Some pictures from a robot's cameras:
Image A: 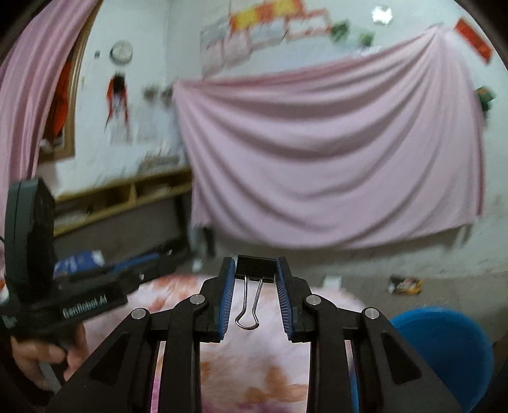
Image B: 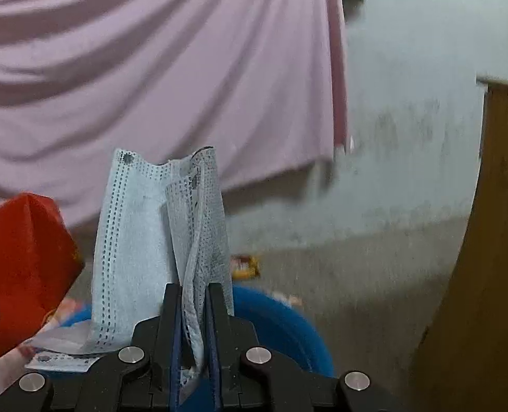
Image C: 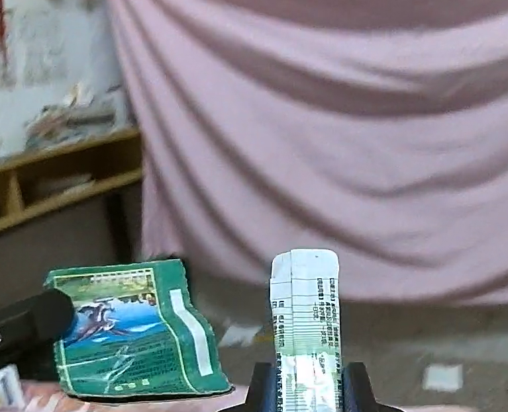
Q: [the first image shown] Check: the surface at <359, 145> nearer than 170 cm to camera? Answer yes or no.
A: Yes
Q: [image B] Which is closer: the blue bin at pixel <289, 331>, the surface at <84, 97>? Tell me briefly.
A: The blue bin at pixel <289, 331>, I think.
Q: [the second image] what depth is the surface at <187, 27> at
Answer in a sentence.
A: I'd estimate 85.1 cm.
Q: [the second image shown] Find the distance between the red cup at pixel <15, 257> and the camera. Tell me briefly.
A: About 12.1 cm.
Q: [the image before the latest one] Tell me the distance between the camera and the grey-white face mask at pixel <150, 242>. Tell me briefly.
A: Somewhere near 12.3 cm.
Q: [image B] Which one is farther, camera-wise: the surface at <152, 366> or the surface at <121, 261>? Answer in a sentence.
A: The surface at <121, 261> is the farther one.
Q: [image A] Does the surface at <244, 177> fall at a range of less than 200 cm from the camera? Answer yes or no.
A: Yes
